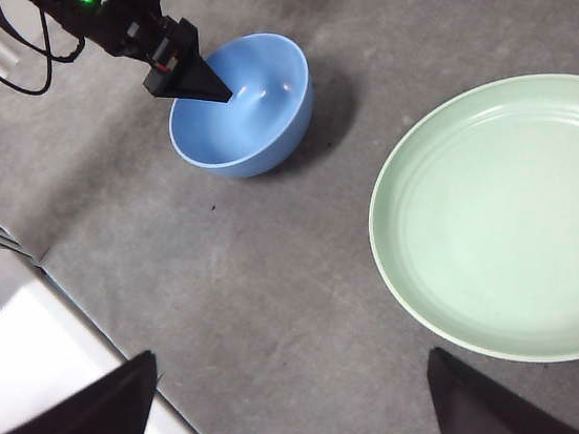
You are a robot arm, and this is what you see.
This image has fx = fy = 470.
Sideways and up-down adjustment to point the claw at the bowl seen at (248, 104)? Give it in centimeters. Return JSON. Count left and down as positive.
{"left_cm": 4.2, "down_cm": -3.8}
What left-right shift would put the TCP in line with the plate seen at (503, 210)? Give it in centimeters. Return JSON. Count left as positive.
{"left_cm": -14.6}
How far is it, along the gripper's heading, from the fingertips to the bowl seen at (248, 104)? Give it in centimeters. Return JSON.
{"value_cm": 37.5}
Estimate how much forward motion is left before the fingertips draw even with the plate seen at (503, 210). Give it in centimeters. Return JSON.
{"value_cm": 21.2}
